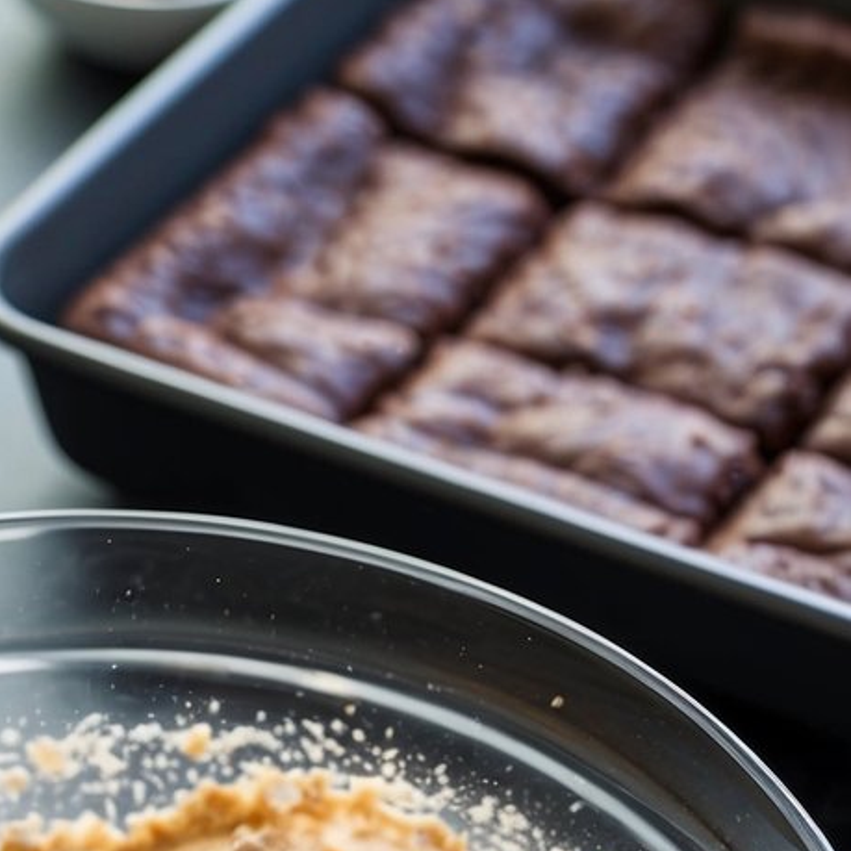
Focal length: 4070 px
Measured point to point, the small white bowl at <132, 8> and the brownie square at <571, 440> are 17 centimeters apart.
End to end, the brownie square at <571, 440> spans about 8 centimeters.
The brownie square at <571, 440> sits 83 centimeters from the camera.
